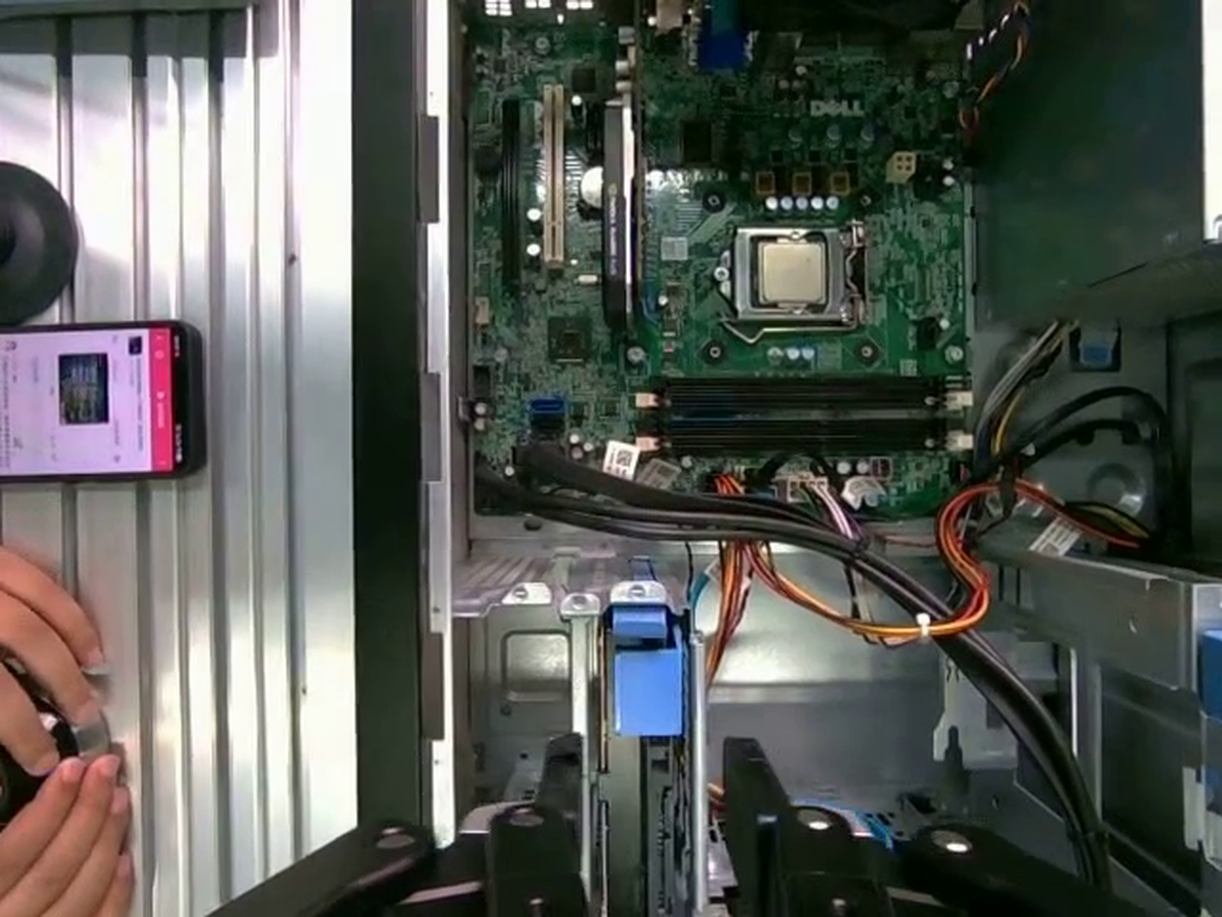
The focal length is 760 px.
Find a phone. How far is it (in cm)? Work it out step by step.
Pixel: (96, 398)
Edges: (99, 325), (103, 477)
Span in pixels = √((103 - 99)² + (477 - 325)²) = 152 px
Physical span ≈ 7.7 cm
Depth = focal length · physical span / span in pixels = 760 · 7.7 / 152 = 38.5 cm
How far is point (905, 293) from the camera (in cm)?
37.2
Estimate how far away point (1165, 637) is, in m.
0.239
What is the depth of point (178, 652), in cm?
39.0
